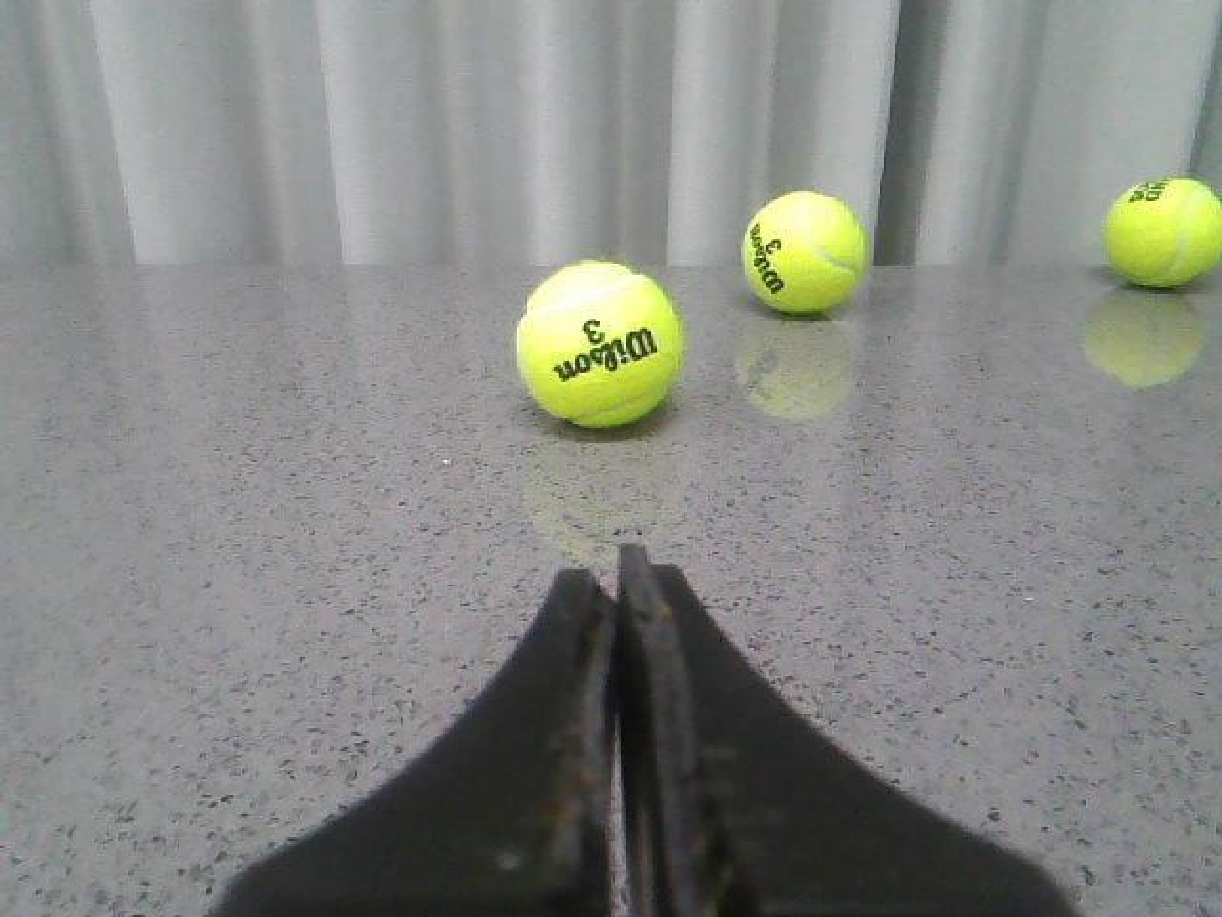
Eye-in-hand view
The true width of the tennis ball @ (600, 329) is 63 mm.
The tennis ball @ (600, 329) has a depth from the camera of 348 mm.
